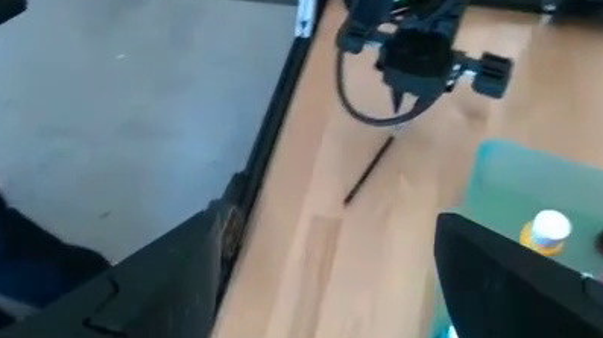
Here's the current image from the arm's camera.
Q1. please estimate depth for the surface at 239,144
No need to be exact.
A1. Estimated at 162 cm.

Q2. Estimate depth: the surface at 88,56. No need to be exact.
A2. The surface at 88,56 sits about 187 cm away.

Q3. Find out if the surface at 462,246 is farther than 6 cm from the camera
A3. yes

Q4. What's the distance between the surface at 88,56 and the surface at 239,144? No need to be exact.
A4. Close to 76 cm.

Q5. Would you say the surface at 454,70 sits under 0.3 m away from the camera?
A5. no

